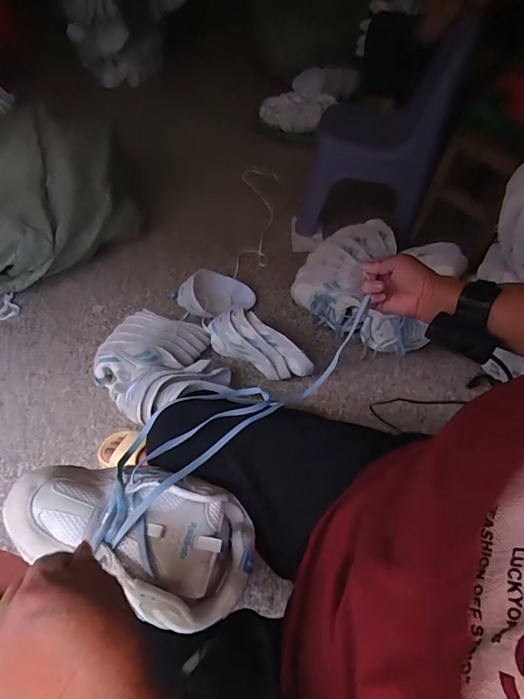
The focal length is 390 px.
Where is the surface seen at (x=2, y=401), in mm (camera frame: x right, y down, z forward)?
(-630, 127, 942)

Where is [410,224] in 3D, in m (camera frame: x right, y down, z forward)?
(0.609, -0.511, 1.591)

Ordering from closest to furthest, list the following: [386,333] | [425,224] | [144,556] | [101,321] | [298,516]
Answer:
[144,556]
[298,516]
[386,333]
[101,321]
[425,224]

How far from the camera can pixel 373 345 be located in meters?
1.039

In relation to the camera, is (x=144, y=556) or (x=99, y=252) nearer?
(x=144, y=556)

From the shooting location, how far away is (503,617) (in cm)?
18.6

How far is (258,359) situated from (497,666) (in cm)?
80.8

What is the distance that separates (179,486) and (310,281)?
802 mm

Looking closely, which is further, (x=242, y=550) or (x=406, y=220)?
(x=406, y=220)

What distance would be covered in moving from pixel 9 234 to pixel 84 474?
970mm

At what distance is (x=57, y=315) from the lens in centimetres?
112.2

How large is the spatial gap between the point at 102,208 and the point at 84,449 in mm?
707

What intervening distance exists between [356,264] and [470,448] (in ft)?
2.742

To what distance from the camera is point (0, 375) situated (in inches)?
38.91

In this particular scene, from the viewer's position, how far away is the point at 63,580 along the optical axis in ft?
0.796

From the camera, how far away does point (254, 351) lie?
3.109ft

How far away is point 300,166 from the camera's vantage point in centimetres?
155.0

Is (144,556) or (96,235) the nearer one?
(144,556)

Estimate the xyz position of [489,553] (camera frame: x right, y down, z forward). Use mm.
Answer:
(123, 110, 210)

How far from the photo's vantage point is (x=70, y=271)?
46.77 inches

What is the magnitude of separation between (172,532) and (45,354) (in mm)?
856

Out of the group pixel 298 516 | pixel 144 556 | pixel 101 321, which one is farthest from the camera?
pixel 101 321

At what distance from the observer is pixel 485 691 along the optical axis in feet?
0.537
